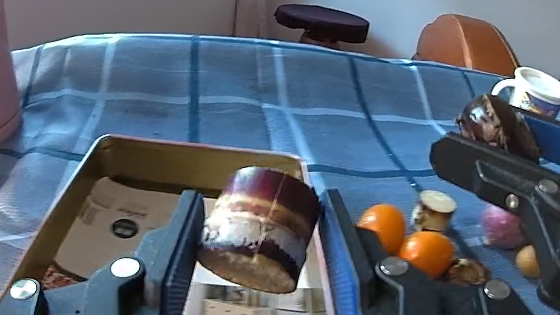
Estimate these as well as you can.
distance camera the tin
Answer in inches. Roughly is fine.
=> 8 in
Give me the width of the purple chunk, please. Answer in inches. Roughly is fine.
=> 1 in
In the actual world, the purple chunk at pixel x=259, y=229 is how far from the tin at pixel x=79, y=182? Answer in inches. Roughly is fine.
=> 6 in
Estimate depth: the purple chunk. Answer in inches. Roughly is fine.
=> 4 in
